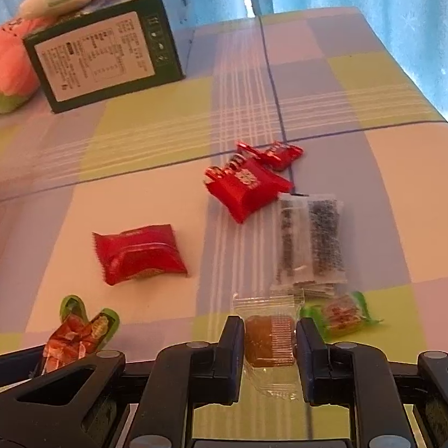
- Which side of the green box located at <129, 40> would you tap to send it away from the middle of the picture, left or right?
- Right
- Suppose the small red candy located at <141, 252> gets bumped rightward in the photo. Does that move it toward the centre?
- Yes
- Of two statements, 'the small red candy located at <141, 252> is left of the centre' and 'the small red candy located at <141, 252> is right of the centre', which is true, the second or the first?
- The first
